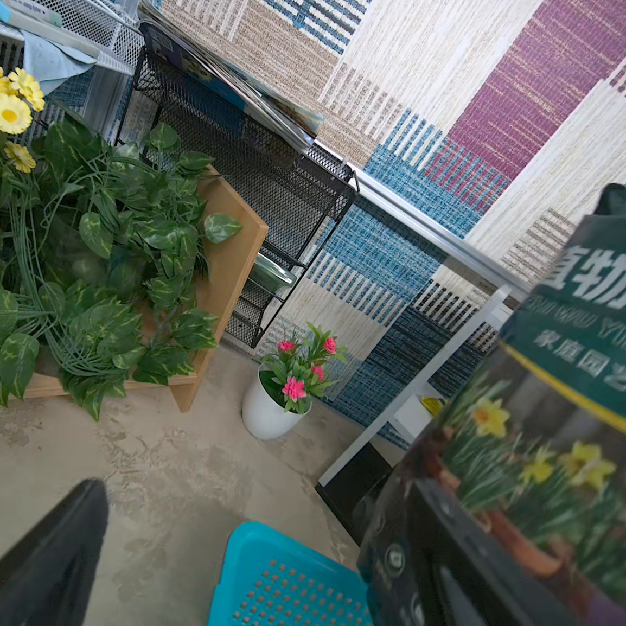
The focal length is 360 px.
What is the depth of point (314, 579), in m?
0.34
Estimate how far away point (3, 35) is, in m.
0.28
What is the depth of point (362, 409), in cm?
78.6
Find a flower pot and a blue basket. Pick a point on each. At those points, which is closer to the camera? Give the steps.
Flower pot: at (268, 421), depth: about 55.5 cm
Blue basket: at (283, 586), depth: about 33.9 cm
Depths: 33.9 < 55.5
Answer: blue basket
